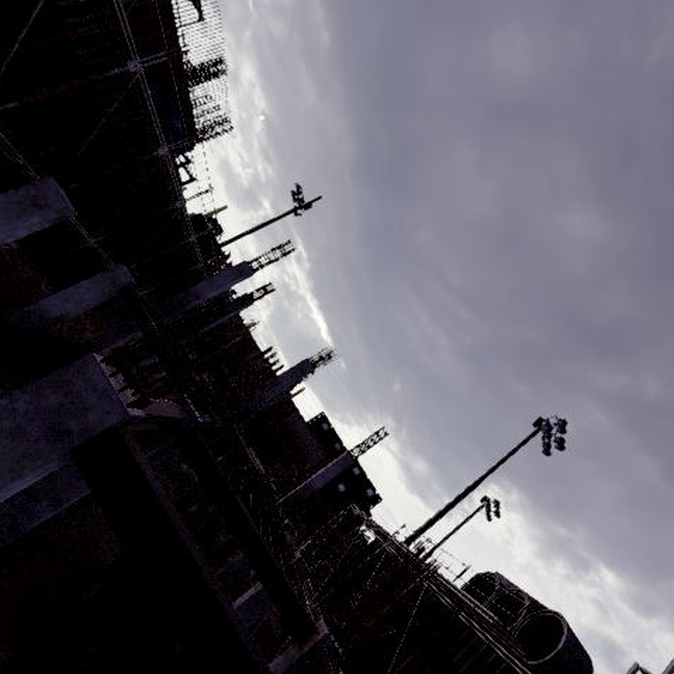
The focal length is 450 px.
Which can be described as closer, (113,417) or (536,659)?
(113,417)

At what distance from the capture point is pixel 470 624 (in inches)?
533

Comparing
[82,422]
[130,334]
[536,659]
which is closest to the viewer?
[82,422]

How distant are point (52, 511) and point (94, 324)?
22.4 m

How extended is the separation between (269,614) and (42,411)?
65.6 ft

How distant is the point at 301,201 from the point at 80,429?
35002mm

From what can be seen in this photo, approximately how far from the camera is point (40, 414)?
3.76 metres

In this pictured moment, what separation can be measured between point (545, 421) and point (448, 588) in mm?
14972

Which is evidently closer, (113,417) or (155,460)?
(113,417)

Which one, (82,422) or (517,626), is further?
(517,626)

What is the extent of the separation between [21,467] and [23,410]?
0.43 meters

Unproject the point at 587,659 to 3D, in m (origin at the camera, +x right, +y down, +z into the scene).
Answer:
(6.50, 8.22, 11.57)

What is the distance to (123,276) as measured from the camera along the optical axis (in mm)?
13868

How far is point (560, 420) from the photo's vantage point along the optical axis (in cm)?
2396

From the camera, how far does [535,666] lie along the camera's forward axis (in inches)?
447

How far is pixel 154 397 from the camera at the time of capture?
426 centimetres

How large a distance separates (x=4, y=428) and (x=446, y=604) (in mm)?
14773

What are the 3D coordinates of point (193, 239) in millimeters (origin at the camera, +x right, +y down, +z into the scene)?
(-7315, -5161, 23974)

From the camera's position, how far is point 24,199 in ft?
29.3

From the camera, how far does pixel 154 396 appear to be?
162 inches

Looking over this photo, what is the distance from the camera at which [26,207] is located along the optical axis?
890cm

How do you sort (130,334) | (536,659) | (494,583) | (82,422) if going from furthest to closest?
(130,334)
(494,583)
(536,659)
(82,422)

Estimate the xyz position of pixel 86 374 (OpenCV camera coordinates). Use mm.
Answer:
(-1997, 290, 3866)
